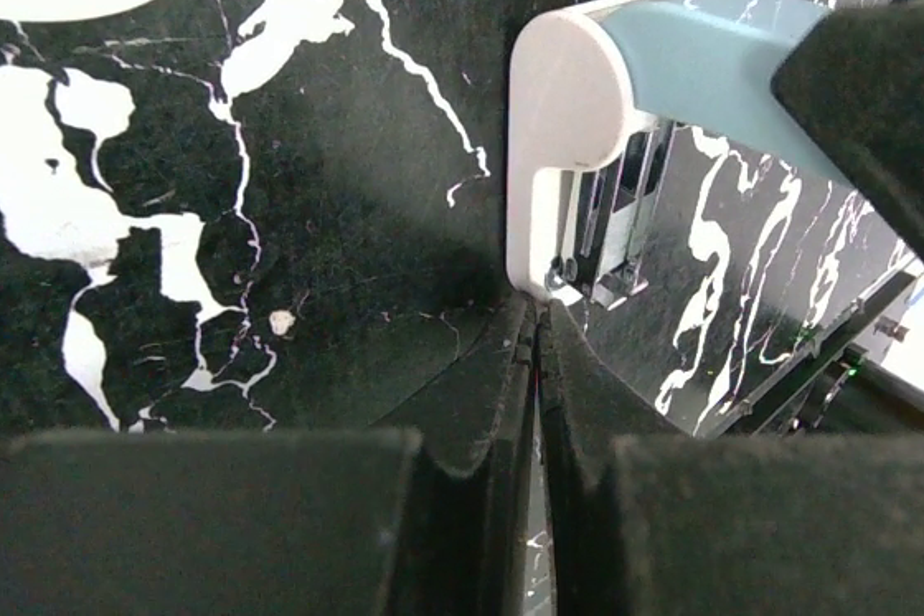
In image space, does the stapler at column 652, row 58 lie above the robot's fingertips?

yes

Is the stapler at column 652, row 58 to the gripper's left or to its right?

right

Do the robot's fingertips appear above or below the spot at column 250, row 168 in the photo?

below

